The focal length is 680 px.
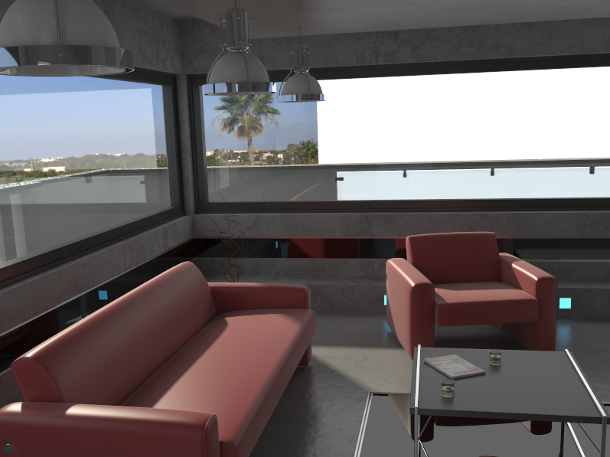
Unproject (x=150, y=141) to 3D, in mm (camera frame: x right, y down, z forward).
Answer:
(-1520, -856, 6682)

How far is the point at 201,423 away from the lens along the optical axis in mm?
2888

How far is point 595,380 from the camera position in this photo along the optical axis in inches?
195

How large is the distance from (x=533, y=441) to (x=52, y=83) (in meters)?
4.07

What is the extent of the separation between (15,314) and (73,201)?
1246mm

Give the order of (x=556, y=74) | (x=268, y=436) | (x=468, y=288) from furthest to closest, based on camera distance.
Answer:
(x=556, y=74), (x=468, y=288), (x=268, y=436)

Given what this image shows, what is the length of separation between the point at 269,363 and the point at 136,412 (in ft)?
3.73

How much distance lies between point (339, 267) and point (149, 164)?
2220 millimetres

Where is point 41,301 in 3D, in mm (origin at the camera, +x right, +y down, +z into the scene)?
(-1764, 492, 4501)

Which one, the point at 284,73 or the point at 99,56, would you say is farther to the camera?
the point at 284,73

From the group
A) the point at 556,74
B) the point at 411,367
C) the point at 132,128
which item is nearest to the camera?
the point at 411,367

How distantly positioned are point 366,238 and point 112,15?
3.25 metres

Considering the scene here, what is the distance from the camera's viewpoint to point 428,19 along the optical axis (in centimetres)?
515

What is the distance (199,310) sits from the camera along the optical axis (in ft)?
16.3

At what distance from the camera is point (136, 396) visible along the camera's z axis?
12.0 feet

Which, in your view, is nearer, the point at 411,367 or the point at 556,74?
the point at 411,367

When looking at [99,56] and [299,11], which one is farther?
[299,11]

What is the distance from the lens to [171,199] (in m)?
7.22

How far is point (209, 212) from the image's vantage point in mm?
7479

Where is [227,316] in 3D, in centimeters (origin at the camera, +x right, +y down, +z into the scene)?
(-59, 67, 513)

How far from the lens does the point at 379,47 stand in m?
6.77

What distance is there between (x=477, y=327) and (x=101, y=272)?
3401 millimetres

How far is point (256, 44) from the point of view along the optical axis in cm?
698
